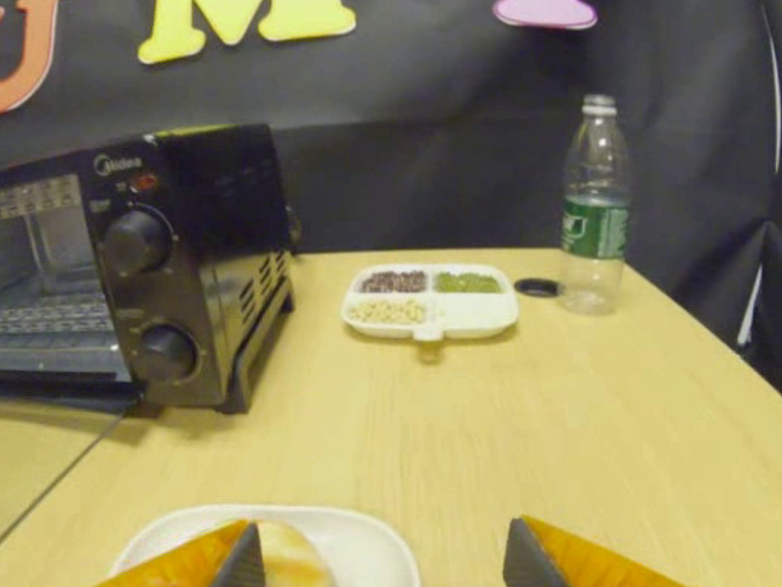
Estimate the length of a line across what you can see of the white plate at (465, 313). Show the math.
Real size ≈ 16.0 cm
Edges: (342, 302), (517, 302)
Apparent size = 517 - 342 = 175 px
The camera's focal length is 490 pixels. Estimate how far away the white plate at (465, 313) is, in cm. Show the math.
Depth = focal length × real size / apparent size = 490 × 16.0 / 175 = 44.8 cm
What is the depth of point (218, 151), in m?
0.28
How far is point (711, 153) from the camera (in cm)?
61.2
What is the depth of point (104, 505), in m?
0.24
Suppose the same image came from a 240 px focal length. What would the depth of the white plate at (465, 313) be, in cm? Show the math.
Depth = focal length × real size / apparent size = 240 × 16.0 / 175 = 21.9 cm
